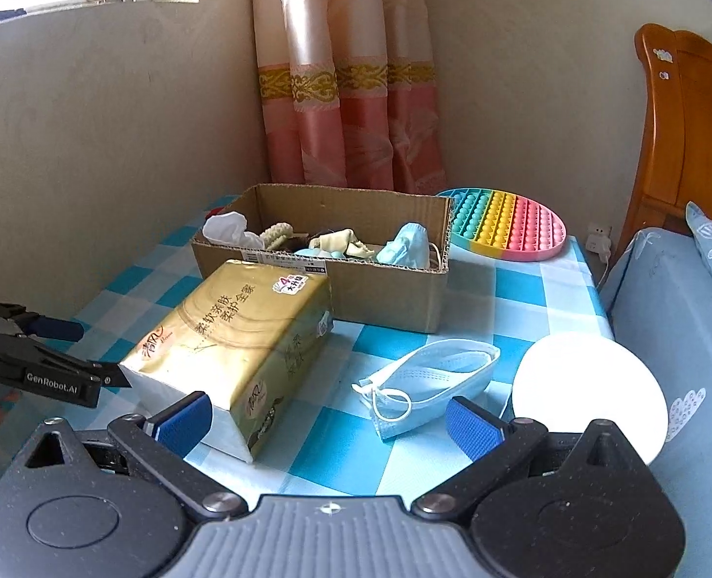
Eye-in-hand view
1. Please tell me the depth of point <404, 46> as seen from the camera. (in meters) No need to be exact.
Estimated at 0.66 meters.
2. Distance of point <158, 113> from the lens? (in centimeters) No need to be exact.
About 41 centimeters.
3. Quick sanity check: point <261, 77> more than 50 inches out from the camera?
no
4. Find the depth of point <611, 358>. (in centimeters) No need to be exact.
17 centimeters, roughly.
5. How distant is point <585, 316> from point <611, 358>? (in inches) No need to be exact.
~6 inches
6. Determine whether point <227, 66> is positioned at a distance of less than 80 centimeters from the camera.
yes
